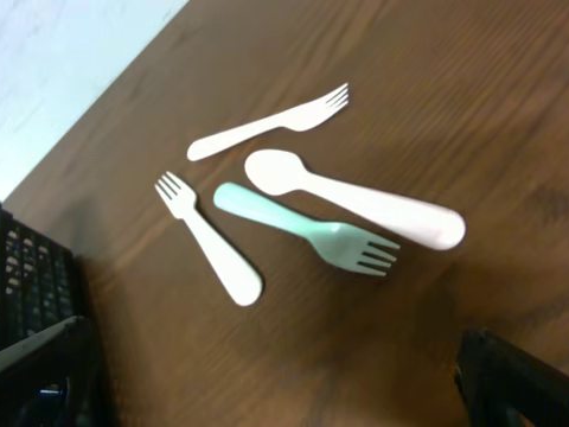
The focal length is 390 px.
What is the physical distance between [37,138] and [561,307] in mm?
642

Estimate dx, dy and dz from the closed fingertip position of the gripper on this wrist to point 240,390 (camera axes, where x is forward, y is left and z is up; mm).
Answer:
(126, 23, -68)

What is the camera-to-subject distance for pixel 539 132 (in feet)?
0.647

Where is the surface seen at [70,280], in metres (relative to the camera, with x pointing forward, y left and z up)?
(0.345, 0.195, -0.061)

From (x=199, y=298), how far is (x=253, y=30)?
0.948 ft

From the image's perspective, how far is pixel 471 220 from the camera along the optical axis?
0.642ft

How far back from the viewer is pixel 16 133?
21.29 inches

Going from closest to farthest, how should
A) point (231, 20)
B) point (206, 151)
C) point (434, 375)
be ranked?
point (434, 375) < point (206, 151) < point (231, 20)

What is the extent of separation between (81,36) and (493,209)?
54.9 centimetres

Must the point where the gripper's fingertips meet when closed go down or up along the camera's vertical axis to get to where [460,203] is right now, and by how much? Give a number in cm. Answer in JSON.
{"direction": "up", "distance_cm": 4.0}

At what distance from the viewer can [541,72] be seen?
0.693ft

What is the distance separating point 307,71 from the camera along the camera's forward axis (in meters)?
0.322

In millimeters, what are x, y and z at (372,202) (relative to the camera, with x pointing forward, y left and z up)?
(230, -52, 7)

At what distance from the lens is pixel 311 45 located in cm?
33.7

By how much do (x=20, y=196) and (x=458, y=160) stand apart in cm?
59.5

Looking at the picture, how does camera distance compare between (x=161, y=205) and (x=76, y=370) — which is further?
(x=161, y=205)

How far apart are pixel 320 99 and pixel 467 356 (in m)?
0.236

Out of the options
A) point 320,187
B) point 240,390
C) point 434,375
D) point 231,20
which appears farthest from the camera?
point 231,20

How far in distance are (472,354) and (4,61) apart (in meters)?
0.614

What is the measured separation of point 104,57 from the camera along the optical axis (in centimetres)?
53.9

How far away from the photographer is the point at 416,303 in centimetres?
19.2

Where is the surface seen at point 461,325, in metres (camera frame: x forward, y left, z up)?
(0.177, -0.081, -0.051)

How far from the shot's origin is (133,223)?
0.360 meters

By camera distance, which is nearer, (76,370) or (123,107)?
(76,370)

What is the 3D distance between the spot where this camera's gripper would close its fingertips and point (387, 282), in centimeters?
12.3

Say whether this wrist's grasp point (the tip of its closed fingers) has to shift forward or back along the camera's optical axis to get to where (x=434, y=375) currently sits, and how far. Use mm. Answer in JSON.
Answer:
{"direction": "forward", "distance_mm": 79}
